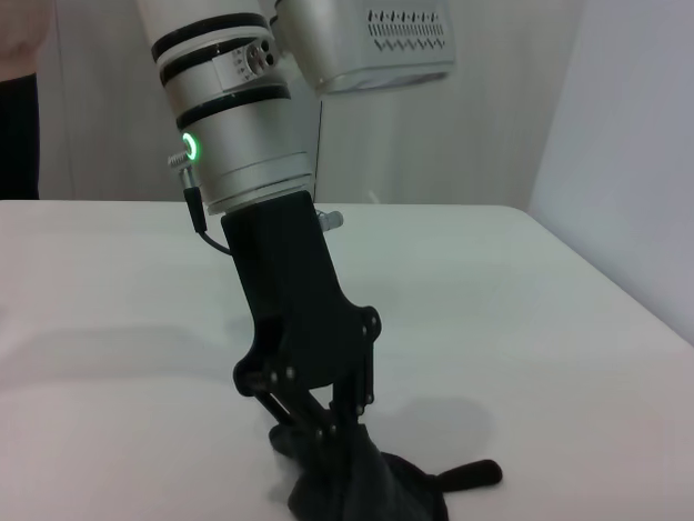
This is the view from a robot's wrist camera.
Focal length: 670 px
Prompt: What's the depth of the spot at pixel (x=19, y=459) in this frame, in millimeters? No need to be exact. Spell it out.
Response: Three hundred fifty-eight millimetres

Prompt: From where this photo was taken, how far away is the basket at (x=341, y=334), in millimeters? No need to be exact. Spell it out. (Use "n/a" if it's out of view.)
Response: n/a

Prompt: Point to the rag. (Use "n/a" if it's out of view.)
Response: (x=368, y=493)

